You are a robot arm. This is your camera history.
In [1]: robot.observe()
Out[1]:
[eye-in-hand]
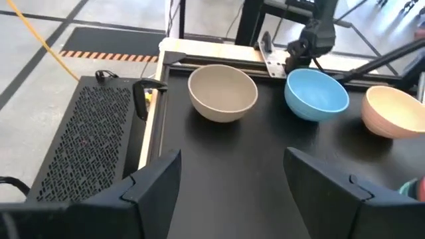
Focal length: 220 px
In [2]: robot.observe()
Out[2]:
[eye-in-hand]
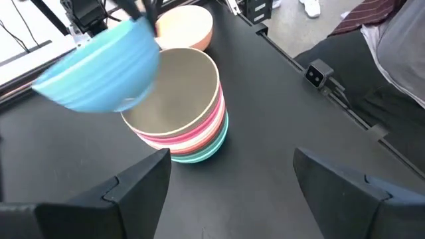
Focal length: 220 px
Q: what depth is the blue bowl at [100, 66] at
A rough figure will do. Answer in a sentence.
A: That's 20 cm.
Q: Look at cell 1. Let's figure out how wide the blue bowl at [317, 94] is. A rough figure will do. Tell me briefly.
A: About 15 cm.
